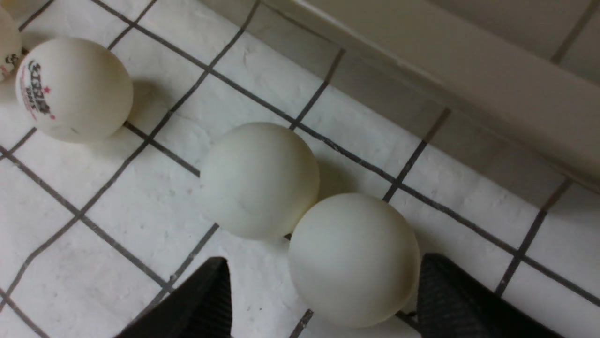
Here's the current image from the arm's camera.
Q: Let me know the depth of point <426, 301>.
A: The camera is 4.3 inches from point <426, 301>.
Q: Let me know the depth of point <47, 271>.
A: The camera is 6.3 inches from point <47, 271>.
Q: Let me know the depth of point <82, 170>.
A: The camera is 6.9 inches from point <82, 170>.
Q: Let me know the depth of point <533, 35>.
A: The camera is 6.9 inches from point <533, 35>.
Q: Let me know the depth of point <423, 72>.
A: The camera is 2.9 inches from point <423, 72>.
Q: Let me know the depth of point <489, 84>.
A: The camera is 2.8 inches from point <489, 84>.
